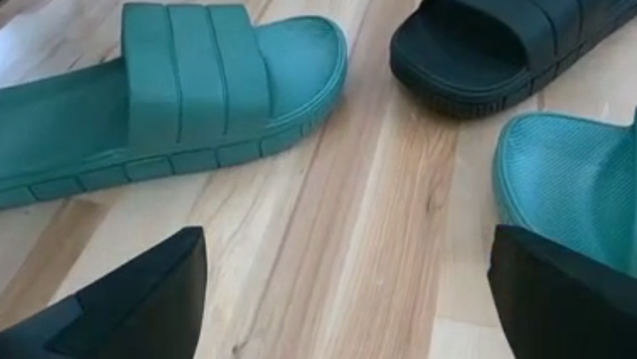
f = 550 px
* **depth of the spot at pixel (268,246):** 27cm
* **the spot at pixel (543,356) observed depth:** 9cm
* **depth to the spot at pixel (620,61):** 35cm
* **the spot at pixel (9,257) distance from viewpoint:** 28cm
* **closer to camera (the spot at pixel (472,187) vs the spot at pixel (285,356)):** the spot at pixel (285,356)
